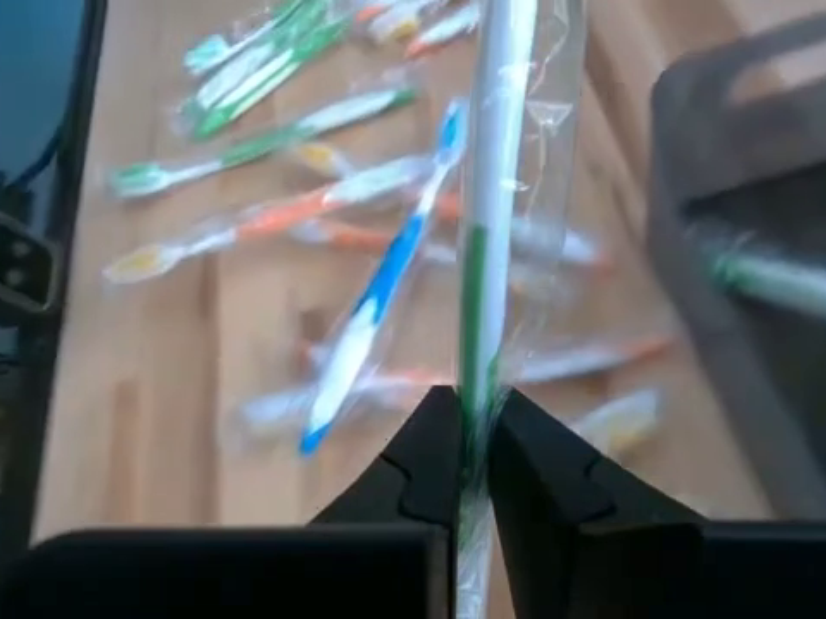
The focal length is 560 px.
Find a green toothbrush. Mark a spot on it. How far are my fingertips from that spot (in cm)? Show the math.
Where the fingertips would meet: at (478, 405), depth ≈ 10.9 cm
Green toothbrush: at (145, 179), depth ≈ 33.1 cm
Ahead = object depth − fingertip depth = 33.1 − 10.9 = 22.2 cm
Right of the fingertips ≈ -17.8 cm
Down from the fingertips ≈ -9.7 cm
Distance = √(ahead² + right² + down²) = √(22.2² + (-17.8)² + (-9.7)²) = 30.1 cm
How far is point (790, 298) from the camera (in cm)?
21.0
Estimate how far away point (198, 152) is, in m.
0.341
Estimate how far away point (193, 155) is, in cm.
34.1
